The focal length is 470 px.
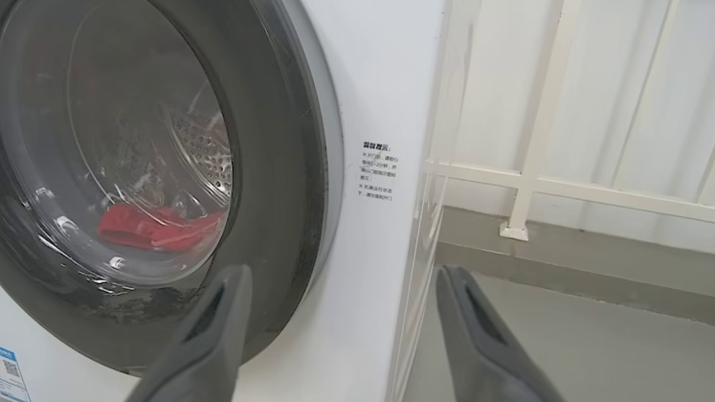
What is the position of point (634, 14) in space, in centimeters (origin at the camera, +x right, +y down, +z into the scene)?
(62.2, -41.9, 107.4)

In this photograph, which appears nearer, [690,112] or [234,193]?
[234,193]

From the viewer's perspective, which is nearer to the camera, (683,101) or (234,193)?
(234,193)

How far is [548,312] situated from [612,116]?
498 millimetres

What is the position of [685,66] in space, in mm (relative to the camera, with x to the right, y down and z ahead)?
(744, -305, 1085)

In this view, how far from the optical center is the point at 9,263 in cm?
48.6

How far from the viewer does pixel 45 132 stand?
0.514 metres

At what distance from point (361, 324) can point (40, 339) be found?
44.5 cm

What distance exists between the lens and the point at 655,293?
43.80 inches

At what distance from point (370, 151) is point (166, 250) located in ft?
0.930

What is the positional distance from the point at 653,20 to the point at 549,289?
659 millimetres

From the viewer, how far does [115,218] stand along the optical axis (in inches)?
21.18

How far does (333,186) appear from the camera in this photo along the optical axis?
0.378 metres

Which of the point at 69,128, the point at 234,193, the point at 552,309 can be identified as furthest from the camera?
the point at 552,309

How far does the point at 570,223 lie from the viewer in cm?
132.2

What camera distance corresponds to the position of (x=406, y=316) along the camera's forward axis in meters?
0.495

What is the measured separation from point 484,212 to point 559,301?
313 mm

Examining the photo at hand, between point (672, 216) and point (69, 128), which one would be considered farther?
point (672, 216)

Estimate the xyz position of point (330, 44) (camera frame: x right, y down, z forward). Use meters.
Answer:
(-0.020, -0.117, 0.350)

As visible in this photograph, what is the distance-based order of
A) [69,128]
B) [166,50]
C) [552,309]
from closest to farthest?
[166,50]
[69,128]
[552,309]

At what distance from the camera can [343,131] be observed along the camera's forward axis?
371 mm

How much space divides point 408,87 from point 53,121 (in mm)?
430

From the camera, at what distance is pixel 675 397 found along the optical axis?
85.3 centimetres
